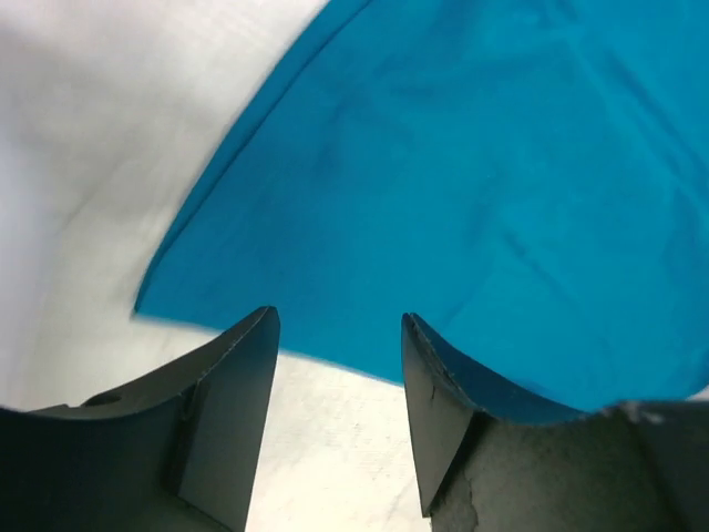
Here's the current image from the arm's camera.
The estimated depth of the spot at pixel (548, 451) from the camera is 4.3 centimetres.
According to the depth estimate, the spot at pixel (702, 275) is 41.0 centimetres from the camera.
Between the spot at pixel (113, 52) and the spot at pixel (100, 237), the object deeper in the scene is the spot at pixel (100, 237).
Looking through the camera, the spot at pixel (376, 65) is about 19.2 centimetres away.
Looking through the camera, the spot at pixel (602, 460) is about 3.4 centimetres away.
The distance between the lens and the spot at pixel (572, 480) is 3.9 centimetres.
